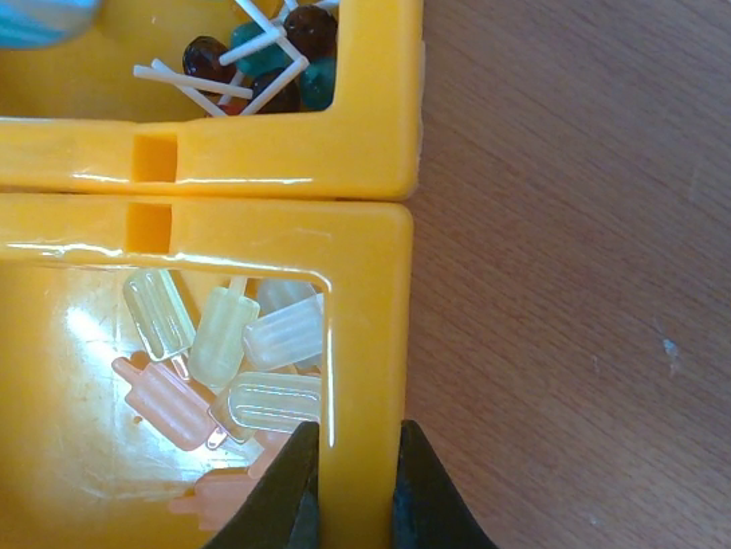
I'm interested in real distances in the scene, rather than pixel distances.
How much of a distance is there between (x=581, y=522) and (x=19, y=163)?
0.145 meters

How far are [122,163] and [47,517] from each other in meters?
0.143

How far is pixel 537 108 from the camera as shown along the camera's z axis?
0.437 feet

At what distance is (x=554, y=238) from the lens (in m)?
0.133

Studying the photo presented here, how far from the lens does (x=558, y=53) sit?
5.18 inches

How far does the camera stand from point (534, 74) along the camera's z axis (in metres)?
0.133

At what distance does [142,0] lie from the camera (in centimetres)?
15.3

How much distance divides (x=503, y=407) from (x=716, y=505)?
53 mm

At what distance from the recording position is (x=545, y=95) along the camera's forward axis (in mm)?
132

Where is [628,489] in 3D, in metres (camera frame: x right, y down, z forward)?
(0.065, 0.053, 0.131)

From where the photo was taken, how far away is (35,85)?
0.160 meters

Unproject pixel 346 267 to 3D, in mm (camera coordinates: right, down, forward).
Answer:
(-3, -1, 77)

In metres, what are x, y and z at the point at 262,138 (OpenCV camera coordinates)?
(-0.015, -0.020, 0.077)

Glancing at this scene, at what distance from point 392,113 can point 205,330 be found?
9.5 cm

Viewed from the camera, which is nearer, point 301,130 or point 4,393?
point 301,130

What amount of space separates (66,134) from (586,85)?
0.116m

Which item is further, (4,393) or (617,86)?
(4,393)

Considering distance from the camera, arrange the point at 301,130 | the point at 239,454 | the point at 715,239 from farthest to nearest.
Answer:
the point at 239,454 → the point at 715,239 → the point at 301,130

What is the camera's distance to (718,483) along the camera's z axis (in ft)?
0.415

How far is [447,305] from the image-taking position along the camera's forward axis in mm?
139

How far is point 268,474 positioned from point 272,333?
71 millimetres

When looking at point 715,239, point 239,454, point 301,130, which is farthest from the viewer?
point 239,454
